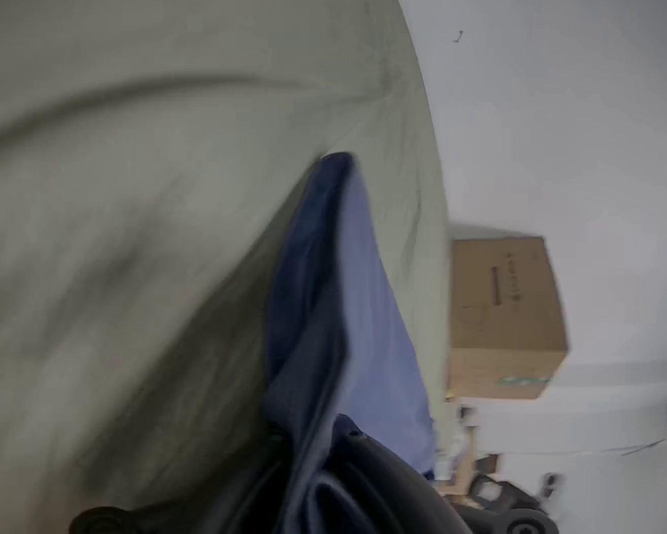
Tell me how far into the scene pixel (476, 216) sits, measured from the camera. It's 123.2 cm away.
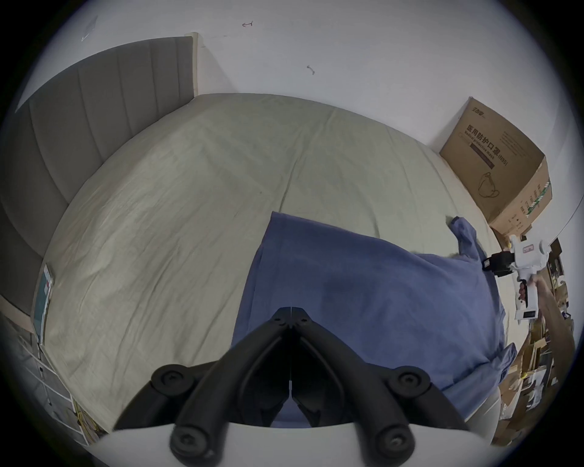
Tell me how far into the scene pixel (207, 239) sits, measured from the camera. It's 19.9 cm away.
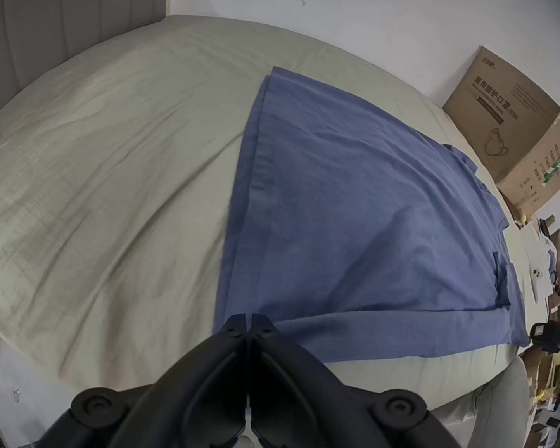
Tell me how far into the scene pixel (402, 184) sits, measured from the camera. It's 27.2 cm away.
